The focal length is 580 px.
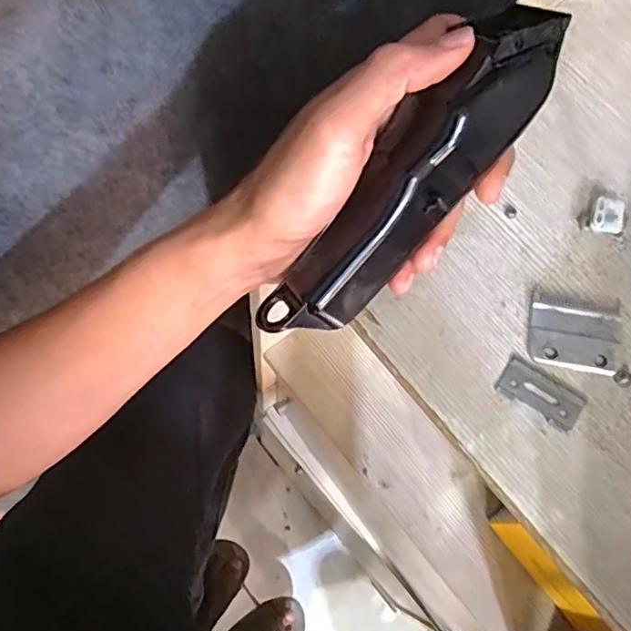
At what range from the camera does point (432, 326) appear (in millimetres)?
302

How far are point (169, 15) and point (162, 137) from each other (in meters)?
0.100

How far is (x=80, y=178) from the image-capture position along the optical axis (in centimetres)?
42.9

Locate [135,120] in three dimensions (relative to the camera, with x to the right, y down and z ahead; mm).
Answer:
(-131, -141, 419)

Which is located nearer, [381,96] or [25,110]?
[381,96]

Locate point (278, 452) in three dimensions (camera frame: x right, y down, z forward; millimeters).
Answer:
(-75, 275, 1146)

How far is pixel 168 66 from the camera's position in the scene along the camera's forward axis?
15.82 inches

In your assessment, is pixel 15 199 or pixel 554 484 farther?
pixel 15 199

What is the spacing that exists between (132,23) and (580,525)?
0.373 metres

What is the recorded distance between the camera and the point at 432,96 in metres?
0.248

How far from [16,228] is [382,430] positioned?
362 mm

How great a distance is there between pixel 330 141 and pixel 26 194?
274mm

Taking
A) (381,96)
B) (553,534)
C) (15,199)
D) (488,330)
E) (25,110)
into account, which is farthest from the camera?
(15,199)

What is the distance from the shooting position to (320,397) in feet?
1.861

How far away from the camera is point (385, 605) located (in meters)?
1.059

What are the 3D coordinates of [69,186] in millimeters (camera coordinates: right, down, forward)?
(-184, -96, 428)

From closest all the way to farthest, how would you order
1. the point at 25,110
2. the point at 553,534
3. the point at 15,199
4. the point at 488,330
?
the point at 553,534
the point at 488,330
the point at 25,110
the point at 15,199

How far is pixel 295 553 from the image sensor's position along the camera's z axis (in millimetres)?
1068

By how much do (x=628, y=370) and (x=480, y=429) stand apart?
0.082 meters

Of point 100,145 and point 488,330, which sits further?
point 100,145

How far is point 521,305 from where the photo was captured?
30.9 cm

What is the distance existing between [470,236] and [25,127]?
0.921 ft

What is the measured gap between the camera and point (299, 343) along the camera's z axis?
1.895 feet
